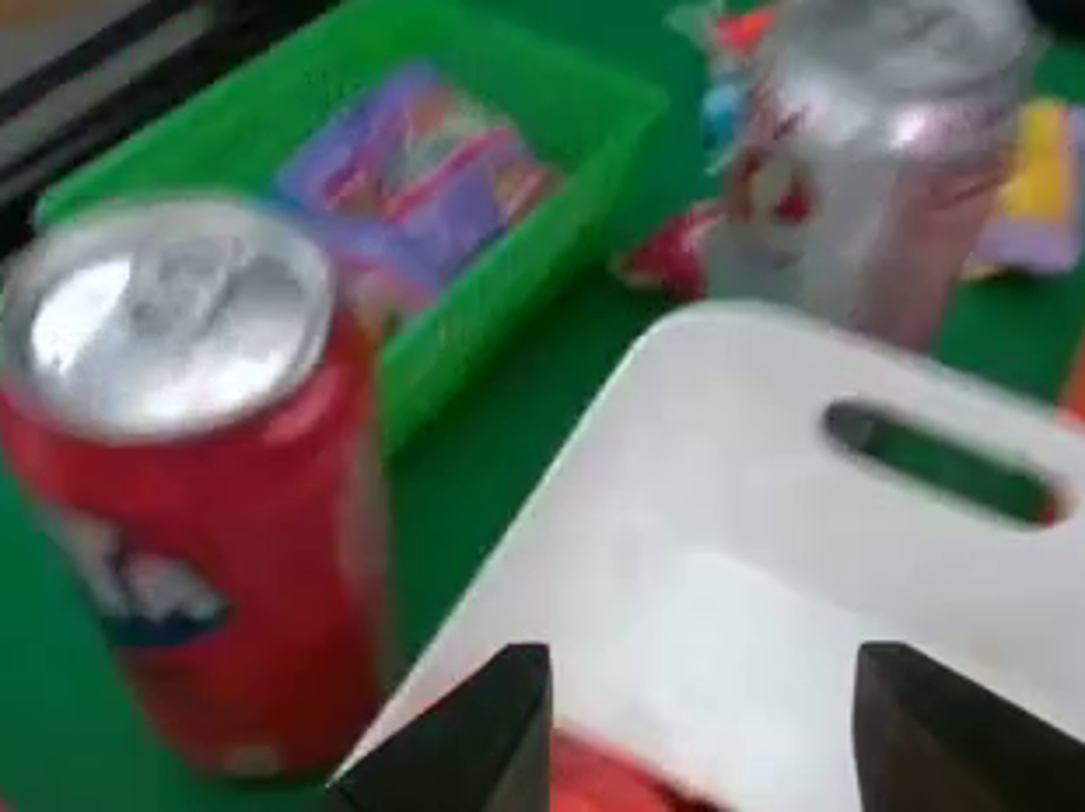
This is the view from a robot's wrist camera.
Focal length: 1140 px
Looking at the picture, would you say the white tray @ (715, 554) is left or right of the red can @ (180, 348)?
Right.
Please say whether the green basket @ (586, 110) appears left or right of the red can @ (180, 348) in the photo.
Right.
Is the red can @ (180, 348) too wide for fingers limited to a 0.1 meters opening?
No.
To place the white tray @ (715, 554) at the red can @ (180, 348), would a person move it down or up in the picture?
Up.
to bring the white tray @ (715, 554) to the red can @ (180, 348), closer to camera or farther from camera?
Closer.
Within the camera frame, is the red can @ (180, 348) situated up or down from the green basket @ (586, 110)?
Down.
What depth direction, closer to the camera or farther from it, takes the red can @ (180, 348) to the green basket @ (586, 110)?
Farther.
